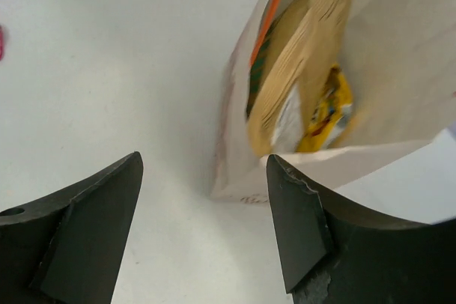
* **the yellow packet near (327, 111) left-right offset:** Right by 0.128m
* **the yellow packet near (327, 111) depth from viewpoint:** 0.324m
